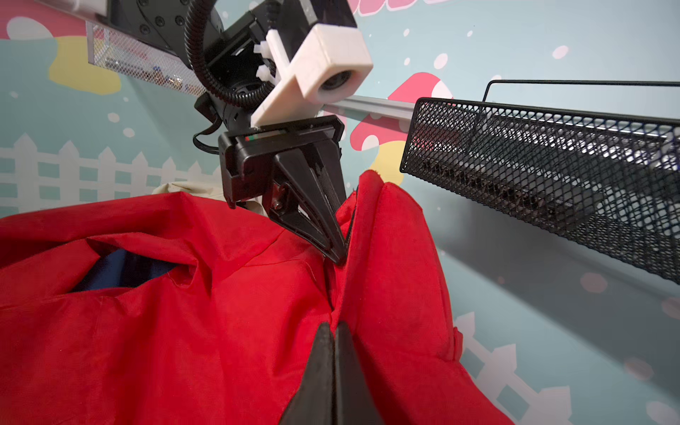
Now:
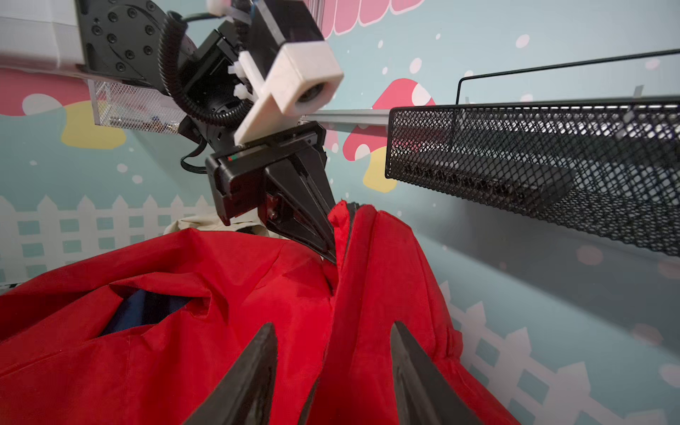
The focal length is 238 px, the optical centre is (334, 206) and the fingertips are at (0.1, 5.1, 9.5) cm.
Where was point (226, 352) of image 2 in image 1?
[207, 329]
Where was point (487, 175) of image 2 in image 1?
[516, 184]
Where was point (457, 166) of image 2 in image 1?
[483, 170]
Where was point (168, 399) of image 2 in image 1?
[138, 369]
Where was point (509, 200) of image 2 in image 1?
[536, 215]
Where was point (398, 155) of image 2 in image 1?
[417, 150]
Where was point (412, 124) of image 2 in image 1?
[436, 118]
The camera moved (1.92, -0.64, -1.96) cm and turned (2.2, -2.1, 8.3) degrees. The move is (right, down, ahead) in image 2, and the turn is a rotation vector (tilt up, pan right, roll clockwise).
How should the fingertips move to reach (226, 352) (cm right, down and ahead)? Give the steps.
Match in image 1: (207, 329)
Lens distortion: small, but non-square pixels can throw off triangulation
Depth by eye ≈ 29.0 cm
Right of the camera ≈ -13.2 cm
Down from the camera ≈ 16.7 cm
Offset = (right, down, depth) - fingertips = (-13.2, 16.7, 29.0) - (0.1, 5.1, 9.5) = (-13.3, 11.6, 19.5) cm
Between the fingers? no
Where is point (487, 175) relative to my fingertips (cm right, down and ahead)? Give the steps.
Match in image 1: (516, 184)
Lens distortion: small
Without the rotation = (516, 184) rotated by (-2.2, 2.1, -8.3) degrees = (525, 165)
Disparity in x = 525 - 487 = 38 px
Pixels from centre = 525 - 334 = 191 px
Depth = (focal length · move right - pixels from centre · move ahead) / disparity = (238 · 1.92 - 191 · (-1.96)) / 38 = (456.96 - (-374.36)) / 38 = 831.32 / 38 = 21.9 cm
Right of the camera ≈ 14.1 cm
Down from the camera ≈ -2.6 cm
Offset = (right, down, depth) - fingertips = (14.1, -2.6, 21.9) - (0.1, 5.1, 9.5) = (14.0, -7.7, 12.4) cm
Between the fingers? no
